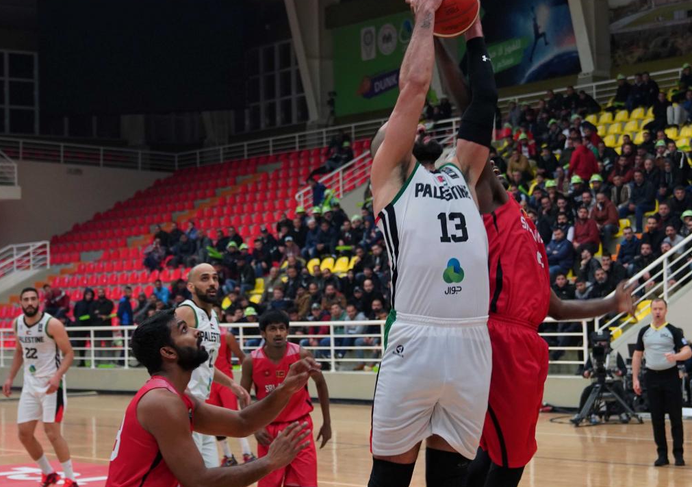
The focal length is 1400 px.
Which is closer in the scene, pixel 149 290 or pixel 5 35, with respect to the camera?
pixel 149 290

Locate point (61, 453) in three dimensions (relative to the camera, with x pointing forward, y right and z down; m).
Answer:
(13.48, -2.67, 1.99)

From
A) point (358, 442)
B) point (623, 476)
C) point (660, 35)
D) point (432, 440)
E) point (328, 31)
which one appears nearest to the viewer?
point (432, 440)

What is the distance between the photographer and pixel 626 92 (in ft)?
87.3

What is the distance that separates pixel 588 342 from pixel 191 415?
16.4 metres

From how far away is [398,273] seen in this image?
16.7ft

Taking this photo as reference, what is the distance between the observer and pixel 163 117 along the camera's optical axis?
43.4 metres

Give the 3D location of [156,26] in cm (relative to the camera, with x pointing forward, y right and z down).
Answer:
(3787, -500, -576)

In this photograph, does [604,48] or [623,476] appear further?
[604,48]

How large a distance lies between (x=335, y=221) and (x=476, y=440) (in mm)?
23099

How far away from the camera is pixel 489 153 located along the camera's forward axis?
5330 mm

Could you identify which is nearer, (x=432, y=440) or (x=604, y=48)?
(x=432, y=440)

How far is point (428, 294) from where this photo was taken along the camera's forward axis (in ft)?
16.4

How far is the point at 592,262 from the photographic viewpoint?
67.7 ft

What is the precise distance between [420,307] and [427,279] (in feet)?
0.35

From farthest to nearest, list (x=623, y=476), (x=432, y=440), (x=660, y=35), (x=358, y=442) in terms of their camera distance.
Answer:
(x=660, y=35), (x=358, y=442), (x=623, y=476), (x=432, y=440)

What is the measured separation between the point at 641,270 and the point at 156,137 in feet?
84.2

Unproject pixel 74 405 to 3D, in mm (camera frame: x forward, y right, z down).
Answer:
(25973, -4905, 2956)

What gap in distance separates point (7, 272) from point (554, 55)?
1591 cm

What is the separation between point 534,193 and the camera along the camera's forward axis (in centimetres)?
2456

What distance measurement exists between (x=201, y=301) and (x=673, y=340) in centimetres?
679

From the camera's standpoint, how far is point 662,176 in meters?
22.2

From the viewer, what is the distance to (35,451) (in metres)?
13.5
